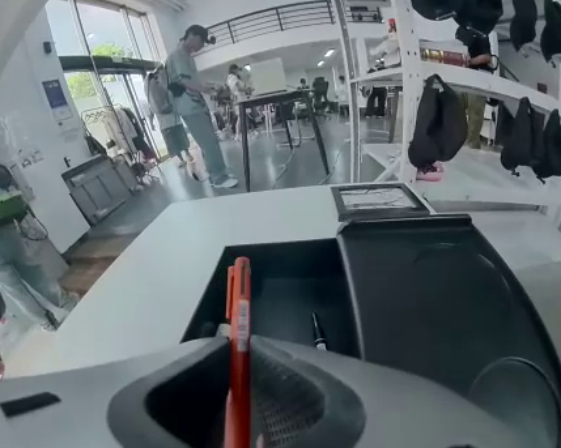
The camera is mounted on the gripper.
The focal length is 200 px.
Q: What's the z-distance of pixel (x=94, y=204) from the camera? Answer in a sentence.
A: In camera coordinates, pixel (x=94, y=204) has a depth of 180.9 cm.
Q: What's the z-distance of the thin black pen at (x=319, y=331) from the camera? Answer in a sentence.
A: In camera coordinates, the thin black pen at (x=319, y=331) has a depth of 15.9 cm.
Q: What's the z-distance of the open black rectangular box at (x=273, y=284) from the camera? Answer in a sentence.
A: In camera coordinates, the open black rectangular box at (x=273, y=284) has a depth of 22.2 cm.
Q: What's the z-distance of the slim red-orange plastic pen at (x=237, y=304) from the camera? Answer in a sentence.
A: In camera coordinates, the slim red-orange plastic pen at (x=237, y=304) has a depth of 11.4 cm.
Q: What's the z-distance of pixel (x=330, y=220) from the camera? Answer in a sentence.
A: In camera coordinates, pixel (x=330, y=220) has a depth of 32.9 cm.
